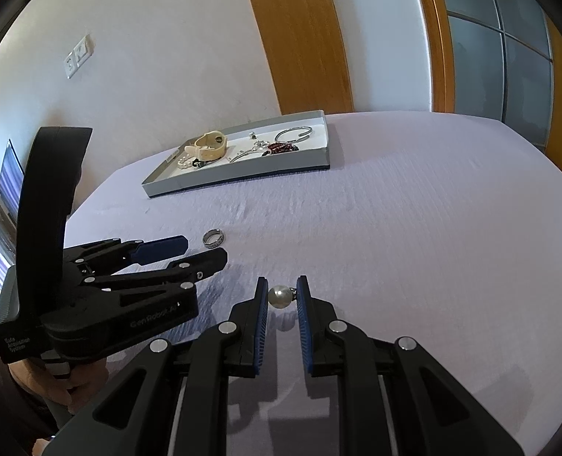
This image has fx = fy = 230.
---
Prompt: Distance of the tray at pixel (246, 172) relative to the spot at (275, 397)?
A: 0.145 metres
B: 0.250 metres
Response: B

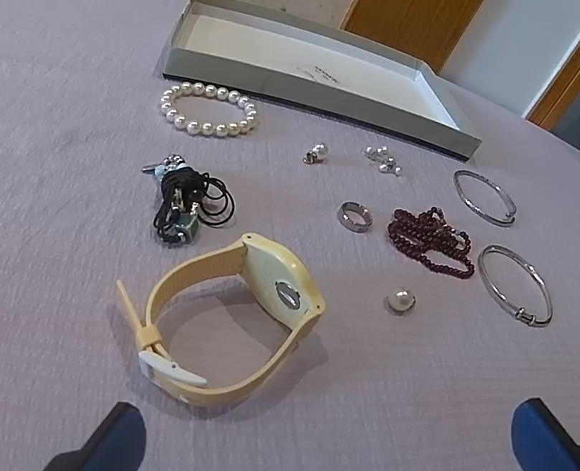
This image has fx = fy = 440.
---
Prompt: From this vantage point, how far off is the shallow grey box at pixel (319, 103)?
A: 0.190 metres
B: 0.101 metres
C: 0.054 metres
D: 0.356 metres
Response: D

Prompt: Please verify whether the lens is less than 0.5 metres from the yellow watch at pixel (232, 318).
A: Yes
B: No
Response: A

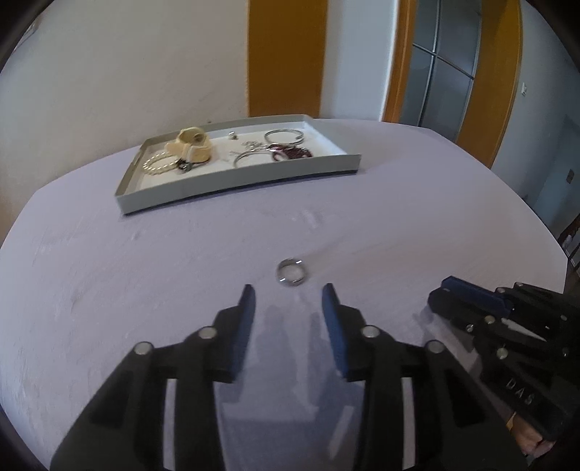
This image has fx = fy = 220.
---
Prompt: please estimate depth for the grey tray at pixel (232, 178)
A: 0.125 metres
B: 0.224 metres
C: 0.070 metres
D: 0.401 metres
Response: B

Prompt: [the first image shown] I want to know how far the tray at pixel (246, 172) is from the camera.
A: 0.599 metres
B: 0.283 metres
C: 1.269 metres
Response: B

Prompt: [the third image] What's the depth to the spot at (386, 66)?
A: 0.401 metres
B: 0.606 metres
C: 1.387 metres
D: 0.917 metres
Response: A

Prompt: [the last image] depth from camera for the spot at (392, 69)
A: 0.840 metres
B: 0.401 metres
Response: B

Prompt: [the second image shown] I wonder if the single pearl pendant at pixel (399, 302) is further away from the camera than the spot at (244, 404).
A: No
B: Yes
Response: B

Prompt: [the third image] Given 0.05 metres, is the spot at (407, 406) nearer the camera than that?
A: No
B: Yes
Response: A

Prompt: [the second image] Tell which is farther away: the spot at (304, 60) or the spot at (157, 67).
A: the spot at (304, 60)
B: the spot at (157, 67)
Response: A

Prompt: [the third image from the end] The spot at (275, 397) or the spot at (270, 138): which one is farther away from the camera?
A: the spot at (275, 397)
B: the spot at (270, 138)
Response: B

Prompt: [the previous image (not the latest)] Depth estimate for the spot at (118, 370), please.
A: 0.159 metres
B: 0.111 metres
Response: A

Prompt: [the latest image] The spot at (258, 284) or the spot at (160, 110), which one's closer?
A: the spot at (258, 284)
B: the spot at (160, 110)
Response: A

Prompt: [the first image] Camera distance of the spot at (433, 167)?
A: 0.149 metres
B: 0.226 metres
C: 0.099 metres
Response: B

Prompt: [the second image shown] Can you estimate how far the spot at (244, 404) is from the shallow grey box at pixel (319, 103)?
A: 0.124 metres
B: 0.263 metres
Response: B

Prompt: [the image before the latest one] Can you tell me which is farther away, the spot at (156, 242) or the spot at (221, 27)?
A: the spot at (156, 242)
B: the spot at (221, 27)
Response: B

